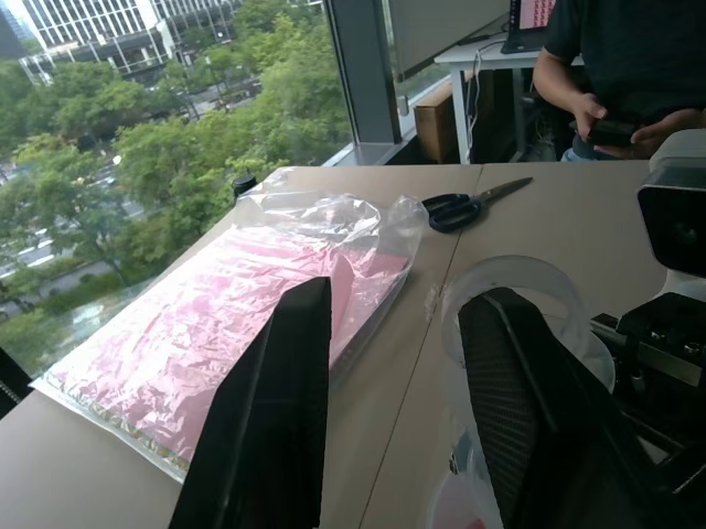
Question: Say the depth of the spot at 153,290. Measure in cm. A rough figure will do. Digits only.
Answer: 54

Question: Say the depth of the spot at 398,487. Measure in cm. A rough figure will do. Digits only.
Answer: 30

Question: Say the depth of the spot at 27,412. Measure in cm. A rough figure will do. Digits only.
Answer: 41

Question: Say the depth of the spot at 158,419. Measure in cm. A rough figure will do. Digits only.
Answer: 37

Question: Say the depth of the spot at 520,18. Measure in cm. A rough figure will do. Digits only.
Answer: 133

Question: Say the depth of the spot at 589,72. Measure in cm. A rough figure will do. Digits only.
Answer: 92

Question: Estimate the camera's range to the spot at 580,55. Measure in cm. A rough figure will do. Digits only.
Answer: 96

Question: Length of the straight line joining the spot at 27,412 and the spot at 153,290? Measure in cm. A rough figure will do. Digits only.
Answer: 18

